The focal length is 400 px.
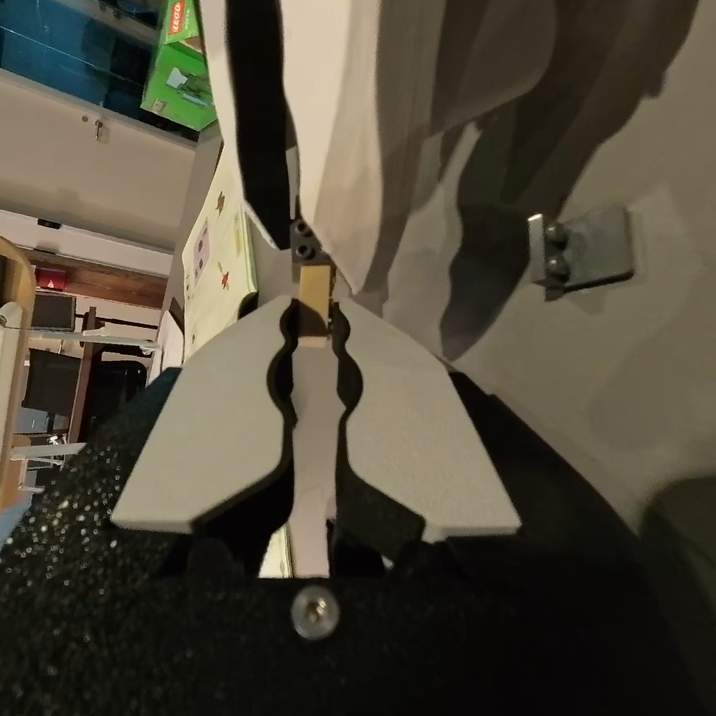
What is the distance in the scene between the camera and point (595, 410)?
9.7 cm

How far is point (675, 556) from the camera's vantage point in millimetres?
85

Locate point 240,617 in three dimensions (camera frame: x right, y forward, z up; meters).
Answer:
(-0.015, 0.050, -0.031)

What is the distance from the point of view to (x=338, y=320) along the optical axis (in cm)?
12.1

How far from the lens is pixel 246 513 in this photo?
0.068 meters

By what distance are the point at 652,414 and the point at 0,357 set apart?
480mm

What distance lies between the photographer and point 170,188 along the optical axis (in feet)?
10.942

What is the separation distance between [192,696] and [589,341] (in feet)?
0.319

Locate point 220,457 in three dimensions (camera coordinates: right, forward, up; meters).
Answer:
(-0.026, 0.073, -0.018)

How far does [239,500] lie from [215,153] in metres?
0.459

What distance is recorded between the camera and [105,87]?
9.321 feet

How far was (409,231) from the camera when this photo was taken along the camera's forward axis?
0.495 ft

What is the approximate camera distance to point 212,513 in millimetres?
64

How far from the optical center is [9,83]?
2511 millimetres

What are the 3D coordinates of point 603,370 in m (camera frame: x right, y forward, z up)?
(0.052, 0.096, -0.002)

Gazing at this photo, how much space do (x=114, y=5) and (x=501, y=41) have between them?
4.293m

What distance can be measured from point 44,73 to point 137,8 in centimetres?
87.5
